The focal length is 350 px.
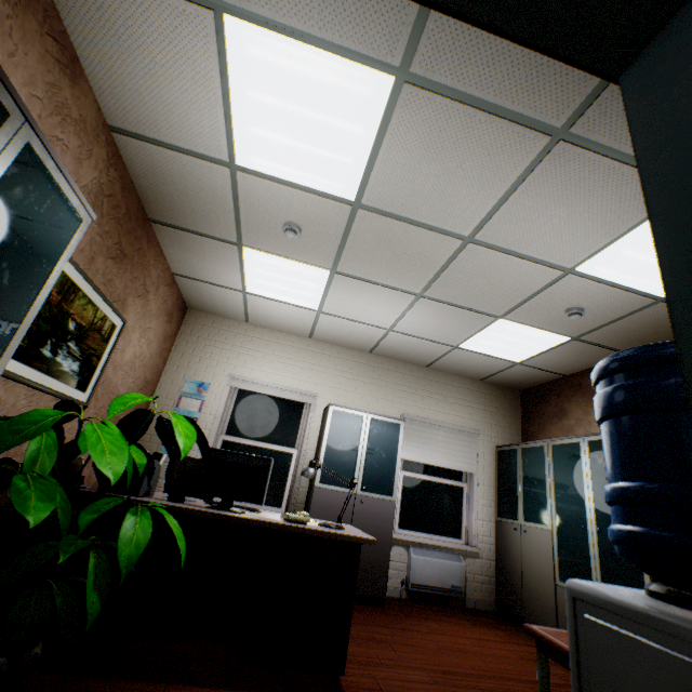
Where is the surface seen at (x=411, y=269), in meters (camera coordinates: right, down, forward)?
(0.66, -0.77, 3.48)

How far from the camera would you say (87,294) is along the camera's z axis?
2.75 metres

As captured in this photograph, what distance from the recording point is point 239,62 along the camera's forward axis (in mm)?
1989

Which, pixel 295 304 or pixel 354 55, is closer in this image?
pixel 354 55

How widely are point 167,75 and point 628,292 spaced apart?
4075mm

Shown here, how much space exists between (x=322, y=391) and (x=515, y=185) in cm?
374

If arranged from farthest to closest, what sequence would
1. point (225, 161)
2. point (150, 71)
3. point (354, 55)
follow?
1. point (225, 161)
2. point (150, 71)
3. point (354, 55)

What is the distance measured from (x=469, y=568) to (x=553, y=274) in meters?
4.18

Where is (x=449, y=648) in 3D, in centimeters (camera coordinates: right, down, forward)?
(95, 279, 320)

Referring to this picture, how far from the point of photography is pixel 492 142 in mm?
2164

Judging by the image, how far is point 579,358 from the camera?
4609 millimetres

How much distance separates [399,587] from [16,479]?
4594 mm

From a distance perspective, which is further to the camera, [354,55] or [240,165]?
[240,165]

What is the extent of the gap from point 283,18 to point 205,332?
4157 millimetres

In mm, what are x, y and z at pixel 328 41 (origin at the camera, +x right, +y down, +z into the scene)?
(-95, -1615, 1836)

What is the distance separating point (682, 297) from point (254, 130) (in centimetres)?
258

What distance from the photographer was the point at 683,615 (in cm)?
57

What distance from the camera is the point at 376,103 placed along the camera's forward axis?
2.07 metres

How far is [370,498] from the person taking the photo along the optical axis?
4.39 metres

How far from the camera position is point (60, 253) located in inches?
63.1

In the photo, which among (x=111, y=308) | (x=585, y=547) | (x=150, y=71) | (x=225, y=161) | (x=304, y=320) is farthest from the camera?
(x=304, y=320)

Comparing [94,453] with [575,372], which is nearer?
[94,453]

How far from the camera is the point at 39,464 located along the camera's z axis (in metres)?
1.78
